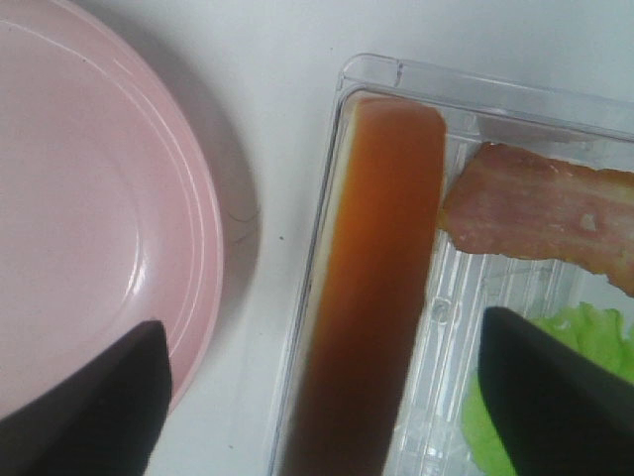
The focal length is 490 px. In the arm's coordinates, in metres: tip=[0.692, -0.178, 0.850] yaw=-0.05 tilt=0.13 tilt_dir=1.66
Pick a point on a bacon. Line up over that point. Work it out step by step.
Bacon: at (518, 203)
Going straight down, the gripper lands at: (317, 349)
Error right in the picture ≈ 0.087 m
Error up in the picture ≈ 0.017 m
Picture right, in the arm's axes = (cos(yaw), sin(yaw)) = (cos(-0.05), sin(-0.05)) = (0.999, -0.050)
Picture up, in the arm's axes = (-sin(yaw), cos(yaw)) = (0.050, 0.999)
Move = error right × picture right + error up × picture up = 0.087 × (0.999, -0.050) + 0.017 × (0.050, 0.999) = (0.088, 0.013) m
Goal = tip + move = (0.692, -0.178) + (0.088, 0.013) = (0.780, -0.165) m
Length of the move = √(0.088² + 0.013²) = 0.089 m
Already lined up (within 0.02 m)? 0.089 ≥ 0.02, so no
